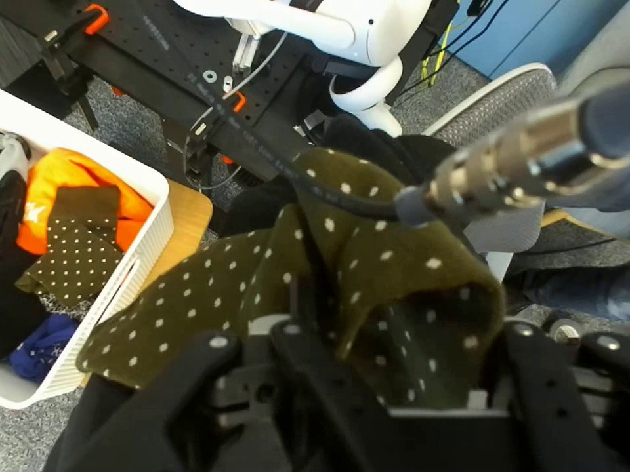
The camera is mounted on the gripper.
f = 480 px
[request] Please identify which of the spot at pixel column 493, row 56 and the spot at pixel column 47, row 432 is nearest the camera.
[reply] the spot at pixel column 47, row 432
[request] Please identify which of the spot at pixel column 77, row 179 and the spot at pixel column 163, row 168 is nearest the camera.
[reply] the spot at pixel column 77, row 179
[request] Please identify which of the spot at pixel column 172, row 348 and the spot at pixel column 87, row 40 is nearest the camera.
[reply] the spot at pixel column 172, row 348
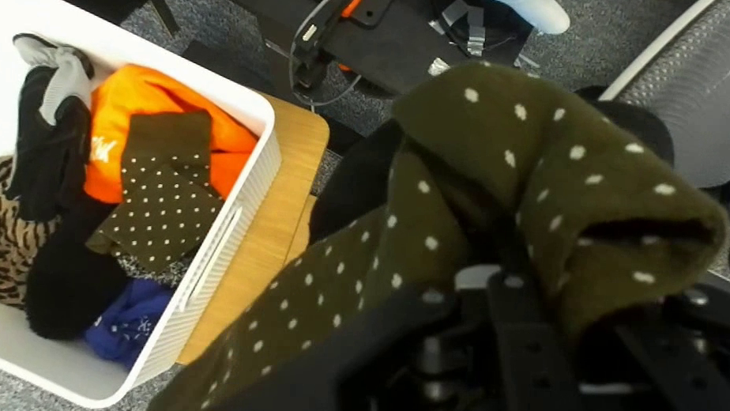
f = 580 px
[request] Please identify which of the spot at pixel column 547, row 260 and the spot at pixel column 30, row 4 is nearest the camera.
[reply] the spot at pixel column 547, row 260
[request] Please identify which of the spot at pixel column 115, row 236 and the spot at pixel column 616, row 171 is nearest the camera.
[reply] the spot at pixel column 616, row 171
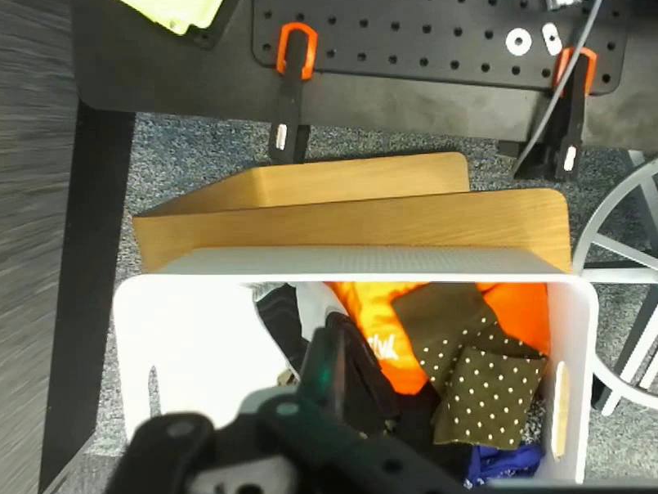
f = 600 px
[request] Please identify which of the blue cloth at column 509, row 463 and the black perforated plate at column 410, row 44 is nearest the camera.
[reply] the black perforated plate
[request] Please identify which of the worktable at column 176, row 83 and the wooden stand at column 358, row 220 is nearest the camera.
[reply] the worktable
